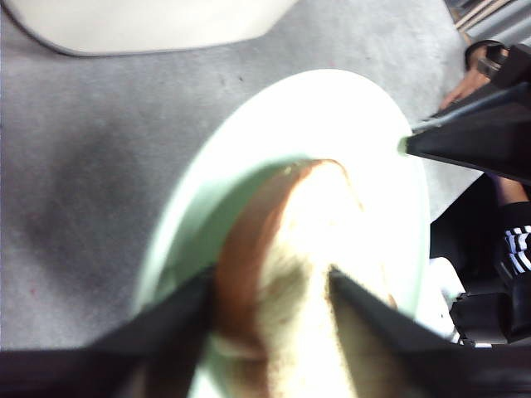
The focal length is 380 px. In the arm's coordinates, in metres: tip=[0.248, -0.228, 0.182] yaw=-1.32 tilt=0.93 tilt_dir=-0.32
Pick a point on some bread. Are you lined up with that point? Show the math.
Bread: at (307, 240)
Going straight down, the gripper lands at: (271, 275)
Gap right in the image ≈ 0.004 m
Gap up in the image ≈ 0.009 m
Image right, in the arm's axes = (cos(yaw), sin(yaw)) = (cos(-1.32), sin(-1.32)) = (0.248, -0.969)
Image up, in the arm's axes = (-sin(yaw), cos(yaw)) = (0.969, 0.248)
Move = gap right × image right + gap up × image up = 0.004 × (0.248, -0.969) + 0.009 × (0.969, 0.248) = (0.010, -0.002) m
New position = tip + move = (0.248, -0.228) + (0.010, -0.002) = (0.258, -0.230) m
Distance to move = √(0.010² + (-0.002)²) = 0.010 m
Lined up (within 0.02 m)? 0.010 < 0.02, so yes
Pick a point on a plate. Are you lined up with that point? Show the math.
Plate: at (332, 116)
Going straight down, the gripper lands at: (271, 275)
Gap right in the image ≈ 0.032 m
Gap up in the image ≈ 0.075 m
Image right, in the arm's axes = (cos(yaw), sin(yaw)) = (cos(-1.32), sin(-1.32)) = (0.248, -0.969)
Image up, in the arm's axes = (-sin(yaw), cos(yaw)) = (0.969, 0.248)
Move = gap right × image right + gap up × image up = 0.032 × (0.248, -0.969) + 0.075 × (0.969, 0.248) = (0.081, -0.012) m
New position = tip + move = (0.248, -0.228) + (0.081, -0.012) = (0.329, -0.240) m
Distance to move = √(0.081² + (-0.012)²) = 0.082 m
Lined up (within 0.02 m)? 0.082 ≥ 0.02, so no
